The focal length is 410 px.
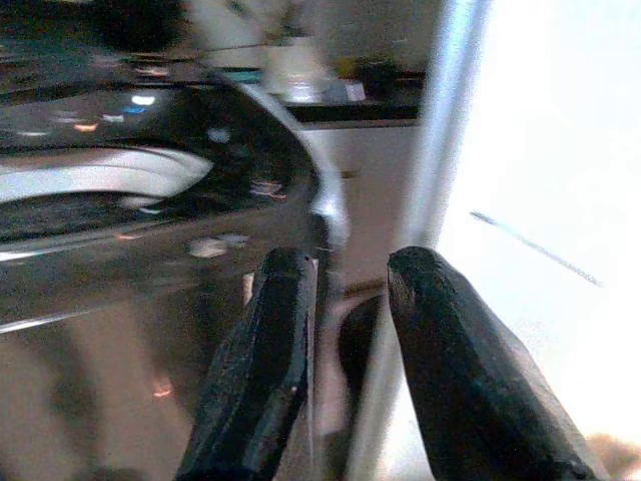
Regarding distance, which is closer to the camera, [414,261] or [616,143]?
[414,261]

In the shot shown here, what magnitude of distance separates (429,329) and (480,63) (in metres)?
0.24

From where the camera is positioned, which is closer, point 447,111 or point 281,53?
point 447,111

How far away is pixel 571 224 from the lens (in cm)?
25.0

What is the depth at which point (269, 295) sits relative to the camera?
74mm

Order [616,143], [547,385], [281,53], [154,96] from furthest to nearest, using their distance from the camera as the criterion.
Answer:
[281,53]
[154,96]
[616,143]
[547,385]

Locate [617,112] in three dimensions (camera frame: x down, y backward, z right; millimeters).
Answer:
(-67, -220, 161)

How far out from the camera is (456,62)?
265 millimetres

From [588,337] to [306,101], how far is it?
725 millimetres

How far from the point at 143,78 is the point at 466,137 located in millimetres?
483

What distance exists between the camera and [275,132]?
0.45 metres

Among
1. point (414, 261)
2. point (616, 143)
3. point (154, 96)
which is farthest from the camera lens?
point (154, 96)

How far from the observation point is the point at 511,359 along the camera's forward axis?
63 millimetres

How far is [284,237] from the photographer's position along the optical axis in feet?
1.13

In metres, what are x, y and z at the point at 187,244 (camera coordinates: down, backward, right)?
(0.006, -0.306, -0.100)

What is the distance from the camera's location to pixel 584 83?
23.2 cm

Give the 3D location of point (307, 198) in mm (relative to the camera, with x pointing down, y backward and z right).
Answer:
(-33, -360, -11)

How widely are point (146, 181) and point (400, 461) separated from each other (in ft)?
1.79

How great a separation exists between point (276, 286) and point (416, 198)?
0.25 meters

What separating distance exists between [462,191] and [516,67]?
0.09 meters

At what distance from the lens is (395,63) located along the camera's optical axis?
956 mm

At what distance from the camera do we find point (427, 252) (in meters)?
0.09

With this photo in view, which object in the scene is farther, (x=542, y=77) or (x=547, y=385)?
(x=542, y=77)
